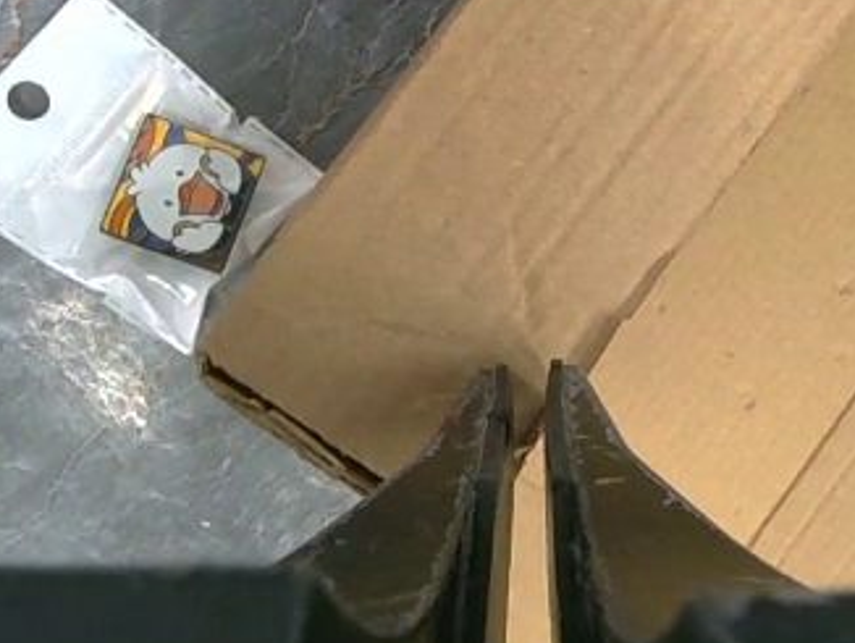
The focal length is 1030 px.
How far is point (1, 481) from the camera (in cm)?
22.0
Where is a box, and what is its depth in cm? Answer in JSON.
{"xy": [738, 108], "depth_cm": 15.5}
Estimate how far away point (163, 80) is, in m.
0.218
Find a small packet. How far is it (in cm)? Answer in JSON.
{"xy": [95, 156], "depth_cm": 21.5}
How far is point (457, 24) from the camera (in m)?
0.146
